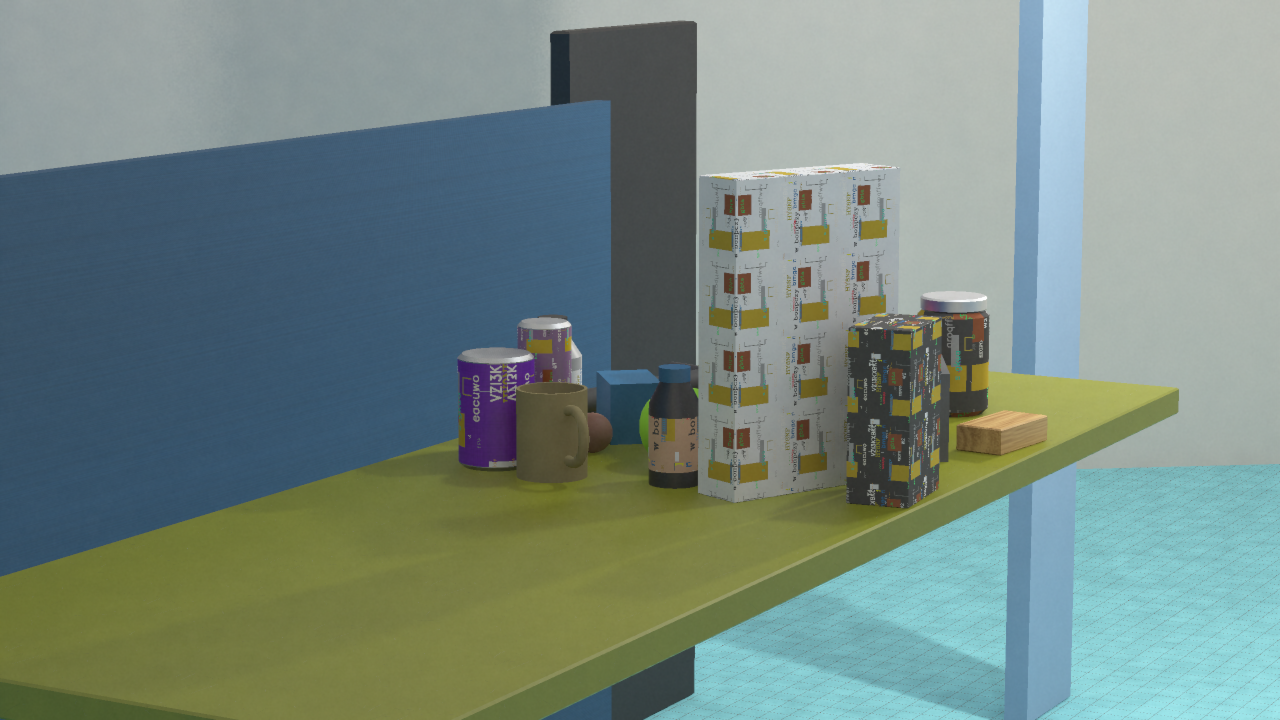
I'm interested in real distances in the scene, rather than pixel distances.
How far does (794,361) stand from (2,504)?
0.737 meters

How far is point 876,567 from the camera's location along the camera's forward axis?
5.636m

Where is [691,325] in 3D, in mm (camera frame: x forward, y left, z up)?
(4629, -83, 56)

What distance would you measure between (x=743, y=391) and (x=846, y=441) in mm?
138

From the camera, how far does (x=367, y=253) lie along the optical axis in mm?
3093

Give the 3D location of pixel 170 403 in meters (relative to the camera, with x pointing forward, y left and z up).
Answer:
(2.816, 0.463, -0.043)

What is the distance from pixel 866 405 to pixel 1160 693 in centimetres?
233.0

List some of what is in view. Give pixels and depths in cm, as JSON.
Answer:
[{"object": "can", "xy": [490, 406], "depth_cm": 272.9}, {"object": "bottle", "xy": [673, 430], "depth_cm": 265.5}]

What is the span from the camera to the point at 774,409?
8.579 ft

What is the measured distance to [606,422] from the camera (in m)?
2.823

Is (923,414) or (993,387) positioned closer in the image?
(923,414)

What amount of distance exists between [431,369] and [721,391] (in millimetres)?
695

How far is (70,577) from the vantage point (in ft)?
7.612

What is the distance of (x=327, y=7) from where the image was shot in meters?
6.209

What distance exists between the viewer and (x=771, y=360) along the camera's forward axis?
8.547 ft

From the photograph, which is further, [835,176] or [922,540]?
[922,540]

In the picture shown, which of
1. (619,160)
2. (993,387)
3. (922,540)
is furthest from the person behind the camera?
(922,540)

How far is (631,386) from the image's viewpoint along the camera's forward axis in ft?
9.412
